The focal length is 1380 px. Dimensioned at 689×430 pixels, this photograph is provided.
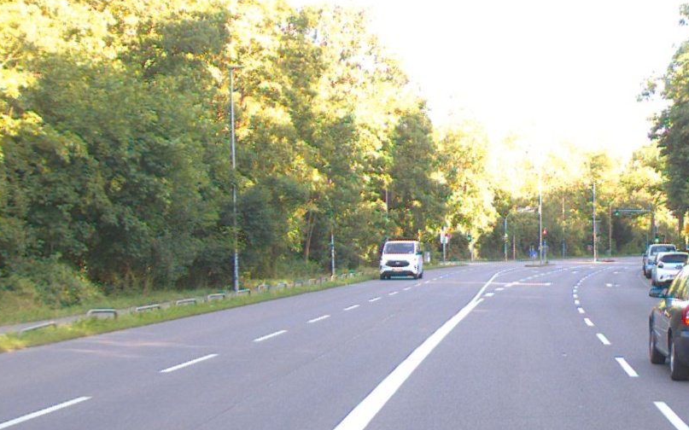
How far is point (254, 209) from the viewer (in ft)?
185

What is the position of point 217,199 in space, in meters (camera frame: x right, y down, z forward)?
(-4.86, -0.56, 54.46)

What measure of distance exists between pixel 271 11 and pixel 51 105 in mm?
20621

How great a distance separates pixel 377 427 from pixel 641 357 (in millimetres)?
9018

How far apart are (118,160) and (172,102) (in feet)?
12.6

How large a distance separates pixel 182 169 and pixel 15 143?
8.85m

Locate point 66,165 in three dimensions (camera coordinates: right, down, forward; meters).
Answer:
(-7.97, -1.33, 41.53)

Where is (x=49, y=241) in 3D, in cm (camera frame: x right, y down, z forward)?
(-842, 75, 4134)

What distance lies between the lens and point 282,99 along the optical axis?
62.3 m

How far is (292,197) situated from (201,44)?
8980 mm

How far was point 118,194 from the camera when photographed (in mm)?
43295

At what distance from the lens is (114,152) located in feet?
136

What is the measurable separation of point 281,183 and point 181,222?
11952mm

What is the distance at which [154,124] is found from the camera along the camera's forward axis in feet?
140

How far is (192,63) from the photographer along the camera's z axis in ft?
184

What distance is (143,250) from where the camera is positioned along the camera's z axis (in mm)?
45218

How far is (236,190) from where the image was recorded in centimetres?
5606

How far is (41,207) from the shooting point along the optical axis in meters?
41.8
